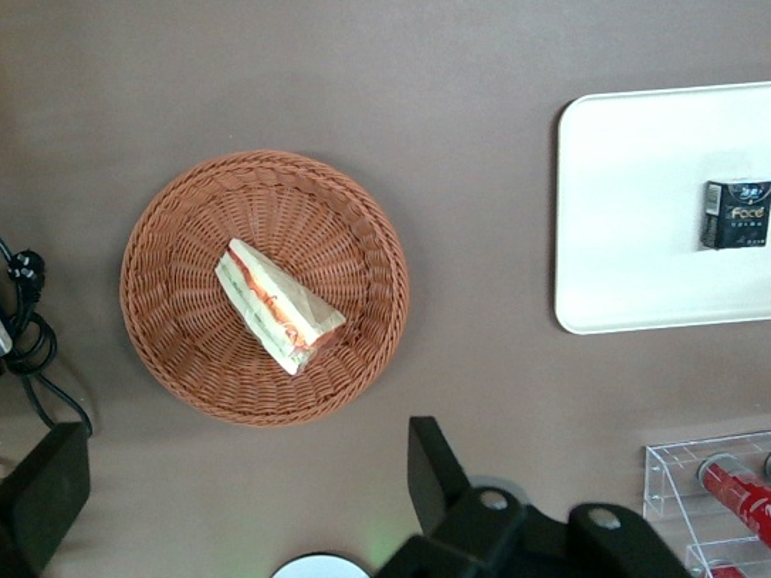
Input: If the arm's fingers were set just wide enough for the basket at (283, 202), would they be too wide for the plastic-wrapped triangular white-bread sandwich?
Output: yes
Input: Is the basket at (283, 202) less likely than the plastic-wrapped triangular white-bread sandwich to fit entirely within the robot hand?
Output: yes
